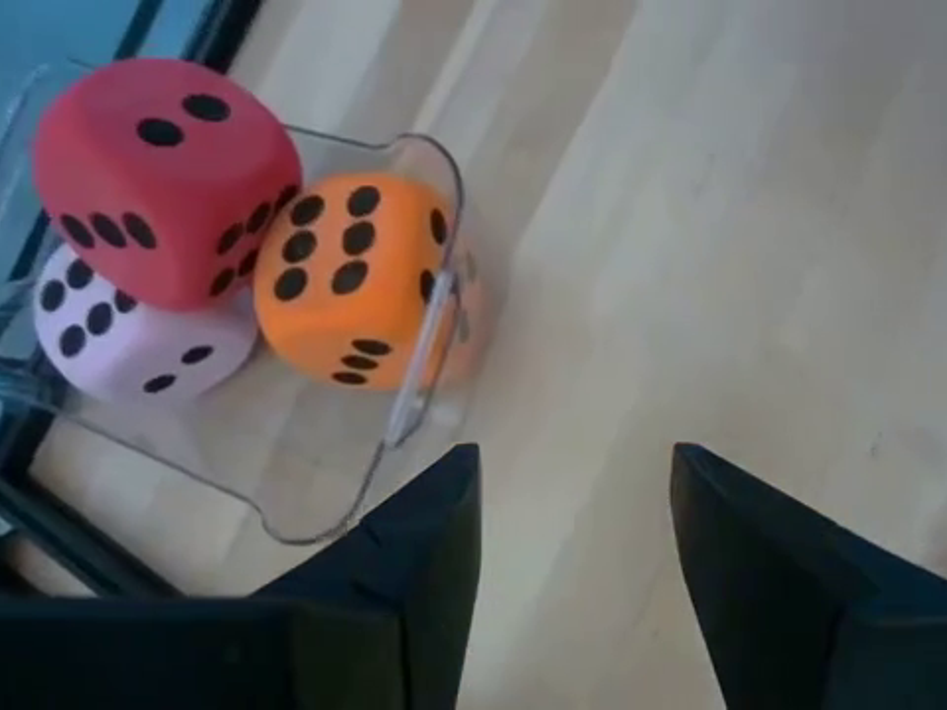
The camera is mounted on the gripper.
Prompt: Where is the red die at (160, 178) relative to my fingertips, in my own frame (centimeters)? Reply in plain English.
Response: 15.9 cm left, 3.7 cm up and 18.2 cm forward, relative to the hand.

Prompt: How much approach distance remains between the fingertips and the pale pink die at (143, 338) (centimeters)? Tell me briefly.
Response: 21.7 cm ahead.

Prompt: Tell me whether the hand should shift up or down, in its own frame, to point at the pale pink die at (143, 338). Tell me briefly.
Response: Shift down.

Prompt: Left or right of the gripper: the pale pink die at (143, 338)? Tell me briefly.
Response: Left!

